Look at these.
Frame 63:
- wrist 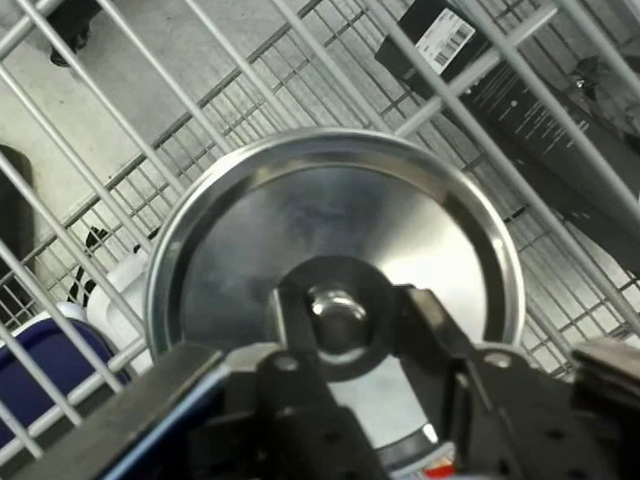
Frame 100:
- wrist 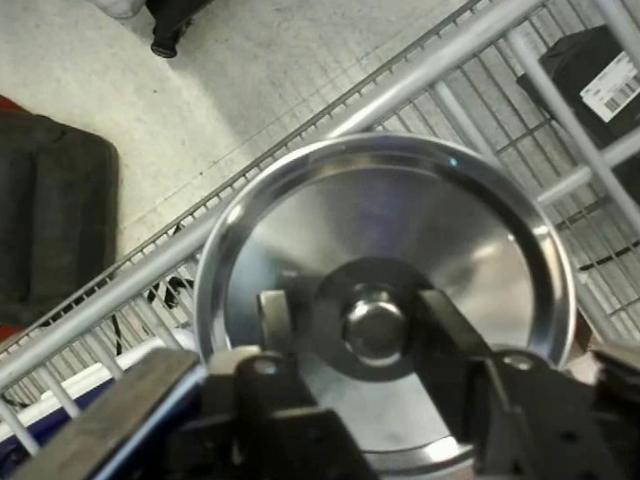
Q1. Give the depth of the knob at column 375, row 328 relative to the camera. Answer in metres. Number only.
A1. 0.179

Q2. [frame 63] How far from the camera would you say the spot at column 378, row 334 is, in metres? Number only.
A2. 0.167

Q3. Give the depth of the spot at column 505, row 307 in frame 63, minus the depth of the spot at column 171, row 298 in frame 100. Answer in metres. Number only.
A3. -0.727

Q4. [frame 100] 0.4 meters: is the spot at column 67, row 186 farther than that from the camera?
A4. Yes.

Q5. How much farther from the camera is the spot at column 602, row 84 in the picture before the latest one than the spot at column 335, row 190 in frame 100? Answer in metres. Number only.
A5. 0.559

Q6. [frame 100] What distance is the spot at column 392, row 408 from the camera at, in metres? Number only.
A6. 0.187

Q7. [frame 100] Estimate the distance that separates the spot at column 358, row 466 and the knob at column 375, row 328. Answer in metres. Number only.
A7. 0.090

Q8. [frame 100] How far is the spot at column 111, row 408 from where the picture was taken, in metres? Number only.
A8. 0.113

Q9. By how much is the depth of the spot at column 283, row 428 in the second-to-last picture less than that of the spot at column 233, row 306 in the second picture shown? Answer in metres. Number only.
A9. 0.085

